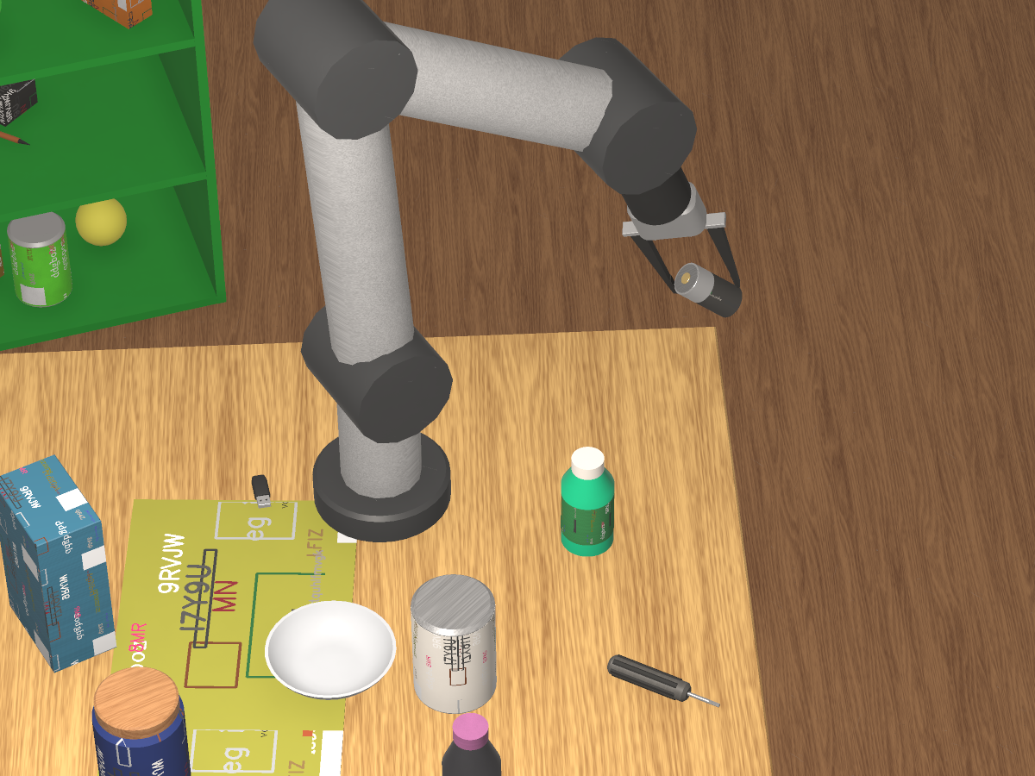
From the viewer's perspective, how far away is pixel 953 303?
15.498ft

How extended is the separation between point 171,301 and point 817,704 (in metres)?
1.05

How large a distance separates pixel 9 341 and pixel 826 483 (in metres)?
1.06

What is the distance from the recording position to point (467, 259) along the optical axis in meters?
4.79

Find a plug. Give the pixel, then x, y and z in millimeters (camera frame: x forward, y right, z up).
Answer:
(261,491), at (3440, -241, -97)

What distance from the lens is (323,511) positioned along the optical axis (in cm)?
340.8

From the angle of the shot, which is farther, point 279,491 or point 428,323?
point 428,323

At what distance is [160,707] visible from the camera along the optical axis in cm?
305.6

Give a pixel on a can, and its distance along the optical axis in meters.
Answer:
(454, 643), 3.179 meters

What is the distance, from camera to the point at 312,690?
3260 mm

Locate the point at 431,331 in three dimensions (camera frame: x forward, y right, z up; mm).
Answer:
(4693, -110, 73)

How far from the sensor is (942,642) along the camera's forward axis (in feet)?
14.09

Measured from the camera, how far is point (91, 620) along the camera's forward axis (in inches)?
128.59

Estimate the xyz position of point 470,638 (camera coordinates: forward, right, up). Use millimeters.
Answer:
(3180, -41, -218)

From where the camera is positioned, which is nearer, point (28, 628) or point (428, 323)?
point (28, 628)

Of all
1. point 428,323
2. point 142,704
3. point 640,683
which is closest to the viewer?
point 142,704

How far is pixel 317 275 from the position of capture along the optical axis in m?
4.77

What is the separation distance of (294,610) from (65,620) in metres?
0.21

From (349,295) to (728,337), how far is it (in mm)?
1524
